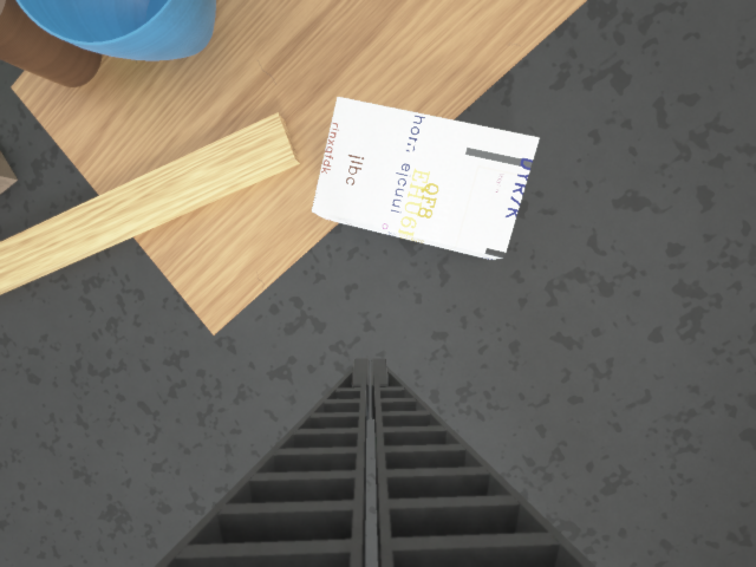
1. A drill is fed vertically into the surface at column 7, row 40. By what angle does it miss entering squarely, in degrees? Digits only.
88
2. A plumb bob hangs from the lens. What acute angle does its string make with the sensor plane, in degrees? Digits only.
83
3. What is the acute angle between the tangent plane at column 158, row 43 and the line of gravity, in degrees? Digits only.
23
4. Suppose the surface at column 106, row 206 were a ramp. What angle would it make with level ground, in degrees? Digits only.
0
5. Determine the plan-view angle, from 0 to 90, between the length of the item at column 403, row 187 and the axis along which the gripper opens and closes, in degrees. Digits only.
15
